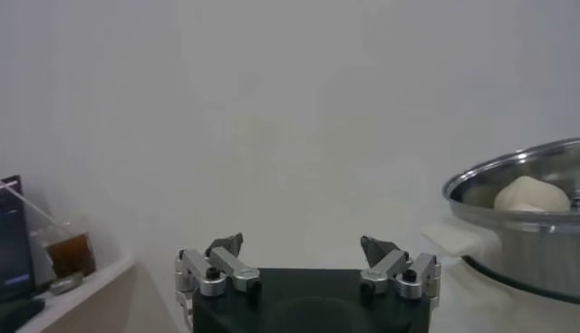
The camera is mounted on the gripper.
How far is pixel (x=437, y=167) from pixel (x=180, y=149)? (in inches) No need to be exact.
approximately 22in
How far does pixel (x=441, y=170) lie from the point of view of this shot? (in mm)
approximately 629mm
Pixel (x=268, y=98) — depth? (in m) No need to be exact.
approximately 0.63m
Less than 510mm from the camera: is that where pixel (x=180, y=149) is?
no
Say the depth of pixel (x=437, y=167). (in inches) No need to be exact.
approximately 25in
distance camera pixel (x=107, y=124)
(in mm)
approximately 647mm
